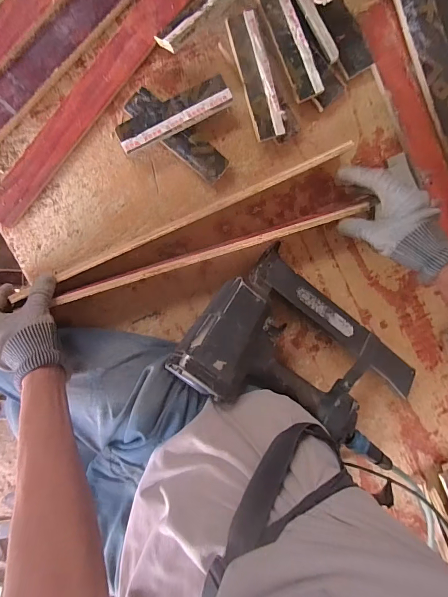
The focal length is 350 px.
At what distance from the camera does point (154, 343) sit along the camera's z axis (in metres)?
0.507

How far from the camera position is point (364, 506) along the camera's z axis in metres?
0.364

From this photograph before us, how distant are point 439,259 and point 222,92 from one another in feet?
1.106

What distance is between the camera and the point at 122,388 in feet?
1.503

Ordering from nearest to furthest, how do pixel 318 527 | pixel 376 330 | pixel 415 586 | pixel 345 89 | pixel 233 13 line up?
pixel 415 586 → pixel 318 527 → pixel 233 13 → pixel 345 89 → pixel 376 330

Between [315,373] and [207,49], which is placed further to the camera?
[315,373]

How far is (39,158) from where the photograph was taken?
45.1cm

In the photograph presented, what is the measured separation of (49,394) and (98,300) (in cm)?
18.2

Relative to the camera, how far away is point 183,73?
45.7 cm

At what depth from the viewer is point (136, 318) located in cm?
53.5

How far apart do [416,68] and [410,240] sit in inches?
10.34

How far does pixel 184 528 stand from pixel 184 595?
0.181 ft

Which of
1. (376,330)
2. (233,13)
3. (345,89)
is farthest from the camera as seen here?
(376,330)

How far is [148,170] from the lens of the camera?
0.482 metres

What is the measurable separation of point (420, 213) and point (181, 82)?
1.176 ft

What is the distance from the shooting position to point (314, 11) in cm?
42.4

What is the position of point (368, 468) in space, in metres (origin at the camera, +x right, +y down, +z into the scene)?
(0.237, 0.279, 0.637)

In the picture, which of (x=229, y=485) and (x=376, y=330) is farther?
(x=376, y=330)

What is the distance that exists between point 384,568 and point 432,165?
1.649 feet

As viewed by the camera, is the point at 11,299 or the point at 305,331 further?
the point at 305,331

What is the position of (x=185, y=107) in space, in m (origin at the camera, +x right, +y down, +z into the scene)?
(-0.053, -0.259, 0.439)

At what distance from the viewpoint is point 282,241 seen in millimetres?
527

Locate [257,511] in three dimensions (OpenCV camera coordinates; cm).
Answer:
(2.9, 20.1, 35.9)
